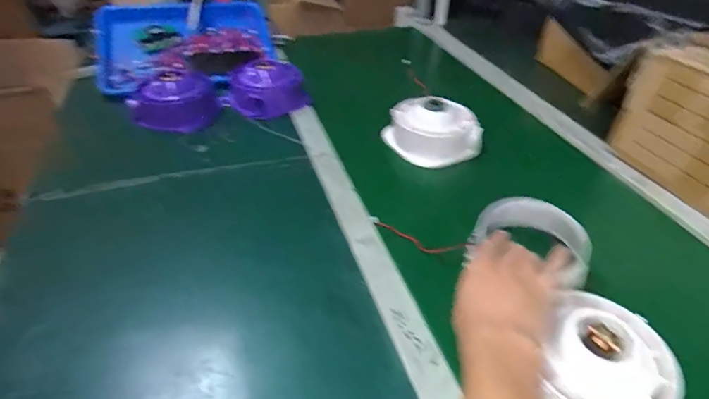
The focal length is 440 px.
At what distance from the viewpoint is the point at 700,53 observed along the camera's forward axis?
54.8cm

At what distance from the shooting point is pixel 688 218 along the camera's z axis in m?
0.586

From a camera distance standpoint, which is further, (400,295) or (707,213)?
(707,213)

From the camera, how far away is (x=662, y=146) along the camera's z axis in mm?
619

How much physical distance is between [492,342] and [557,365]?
11.5 centimetres

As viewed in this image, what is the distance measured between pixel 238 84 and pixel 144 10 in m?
0.523

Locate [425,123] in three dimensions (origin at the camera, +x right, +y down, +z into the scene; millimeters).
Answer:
(112, -121, 695)

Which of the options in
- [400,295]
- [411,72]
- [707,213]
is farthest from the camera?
[411,72]

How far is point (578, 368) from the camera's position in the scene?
0.369 metres

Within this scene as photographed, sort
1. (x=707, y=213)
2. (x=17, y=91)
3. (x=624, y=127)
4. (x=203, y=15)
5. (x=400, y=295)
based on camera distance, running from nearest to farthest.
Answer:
(x=400, y=295) → (x=707, y=213) → (x=624, y=127) → (x=203, y=15) → (x=17, y=91)

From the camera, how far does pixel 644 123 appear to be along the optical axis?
24.78 inches

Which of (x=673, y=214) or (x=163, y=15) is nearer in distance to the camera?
(x=673, y=214)

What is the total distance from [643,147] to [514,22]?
2.675 feet

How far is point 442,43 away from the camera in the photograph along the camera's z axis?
127.9cm

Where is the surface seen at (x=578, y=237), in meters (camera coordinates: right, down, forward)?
(0.244, 0.041, 0.476)

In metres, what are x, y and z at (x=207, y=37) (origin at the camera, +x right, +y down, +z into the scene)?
(-0.338, -0.374, 1.009)

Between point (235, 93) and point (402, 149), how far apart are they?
0.327m

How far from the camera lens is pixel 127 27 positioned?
4.067 feet

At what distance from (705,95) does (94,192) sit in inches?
32.85

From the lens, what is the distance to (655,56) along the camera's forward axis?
59.8 centimetres

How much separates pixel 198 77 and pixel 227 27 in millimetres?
400

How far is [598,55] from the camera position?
0.757 metres

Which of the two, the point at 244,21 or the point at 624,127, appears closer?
the point at 624,127
